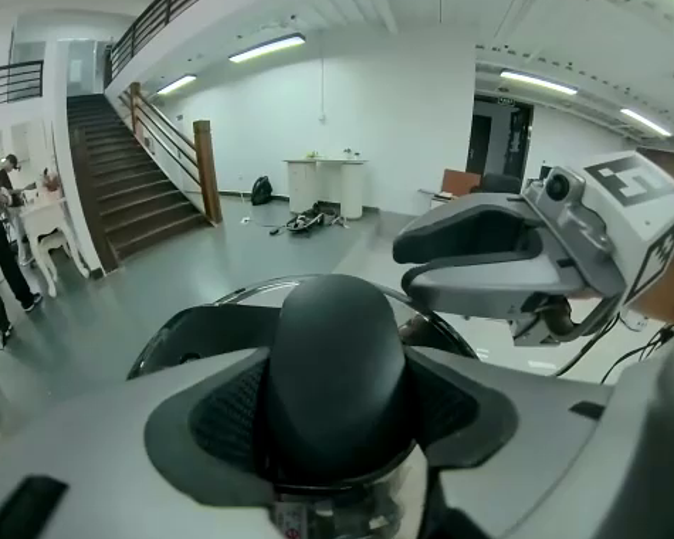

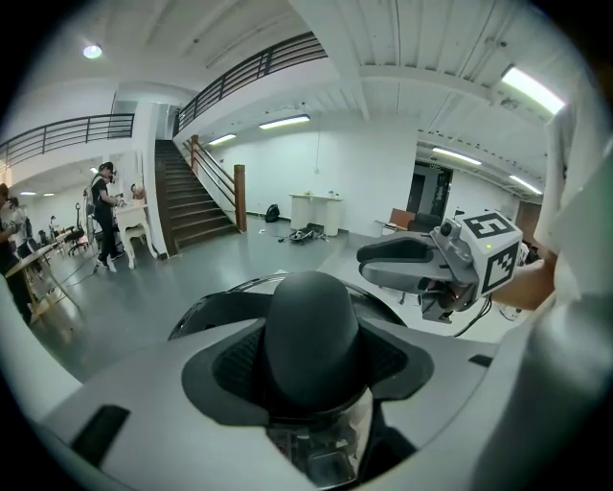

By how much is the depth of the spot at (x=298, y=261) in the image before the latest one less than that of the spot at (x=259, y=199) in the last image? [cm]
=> 209
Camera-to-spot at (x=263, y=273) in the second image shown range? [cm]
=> 155
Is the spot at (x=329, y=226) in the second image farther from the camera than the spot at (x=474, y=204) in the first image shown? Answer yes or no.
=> yes
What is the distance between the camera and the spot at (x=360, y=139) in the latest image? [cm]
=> 237
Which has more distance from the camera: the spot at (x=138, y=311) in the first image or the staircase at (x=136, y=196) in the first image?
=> staircase at (x=136, y=196) in the first image
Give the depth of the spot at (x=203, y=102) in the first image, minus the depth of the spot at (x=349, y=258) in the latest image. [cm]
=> 41
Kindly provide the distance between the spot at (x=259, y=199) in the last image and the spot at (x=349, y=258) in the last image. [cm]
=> 295
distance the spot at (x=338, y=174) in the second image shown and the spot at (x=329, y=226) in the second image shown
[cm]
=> 115
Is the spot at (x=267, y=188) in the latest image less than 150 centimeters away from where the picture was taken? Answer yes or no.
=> no
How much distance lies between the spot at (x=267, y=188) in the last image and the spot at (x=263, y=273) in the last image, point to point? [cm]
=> 287
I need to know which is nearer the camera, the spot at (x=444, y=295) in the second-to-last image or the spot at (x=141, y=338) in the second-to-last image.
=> spot at (x=444, y=295) in the second-to-last image
